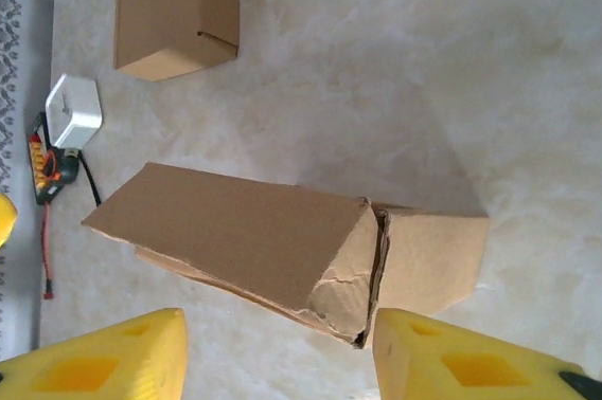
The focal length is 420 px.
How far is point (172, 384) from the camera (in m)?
0.083
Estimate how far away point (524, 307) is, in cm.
24.7
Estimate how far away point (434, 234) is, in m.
0.186
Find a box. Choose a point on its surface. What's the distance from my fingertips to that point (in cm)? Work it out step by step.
Where the fingertips would meet: pixel (280, 328), depth ≈ 9.3 cm
Box: pixel (246, 236), depth ≈ 16.1 cm
Forward = object depth - fingertip depth = 16.1 - 9.3 = 6.8 cm
Right of the fingertips ≈ -1.3 cm
Down from the fingertips ≈ -1.0 cm
Total distance = √(forward² + right² + down²) = √(6.8² + (-1.3)² + (-1.0)²) = 7.0 cm
